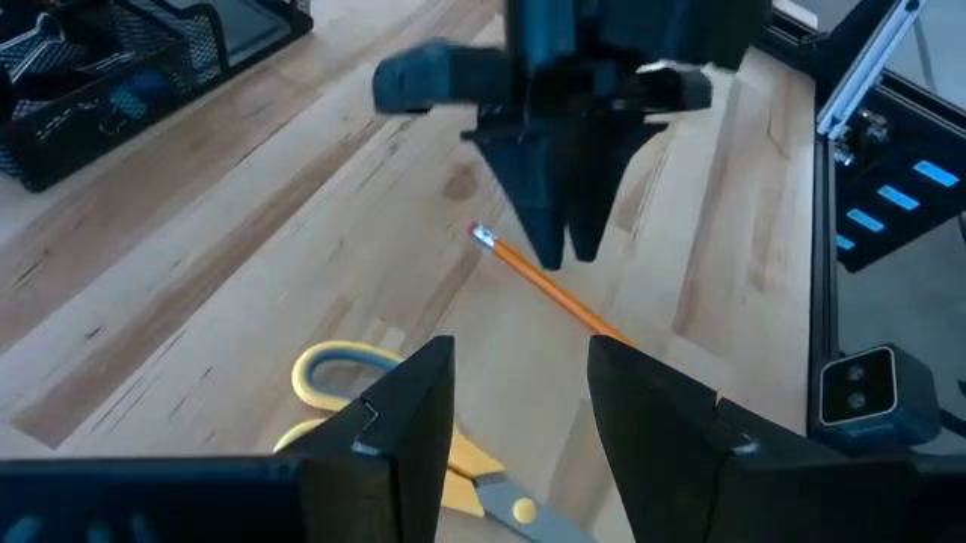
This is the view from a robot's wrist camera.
Query: Looking at this frame, should the TCP go left to align with the organizer at pixel <186, 58>? Write 1 for yes and 0 for no.
Result: 1
Query: side-to-side offset of the pencil from fingertips
Result: left: 0.011 m
Query: Gripper needs to face the yellow-handled scissors. What's the shift across and up/down?
Result: left: 0.013 m, then down: 0.112 m
Query: 0.3 m forward along the gripper axis — would that still leave it short of the organizer at pixel <186, 58>? Write 1 for yes and 0 for no.
Result: 0
Query: What's the vertical misalignment between the gripper heading and the organizer at pixel <186, 58>, seen in the wrist cam?
Result: up: 0.078 m
Query: Advance the TCP 0.1 m along its approach direction: would it remain short of the yellow-handled scissors? Write 1 for yes and 0 for no.
Result: 0
Query: Determine the axial distance between the fingertips and the pencil.
Result: approximately 0.197 m
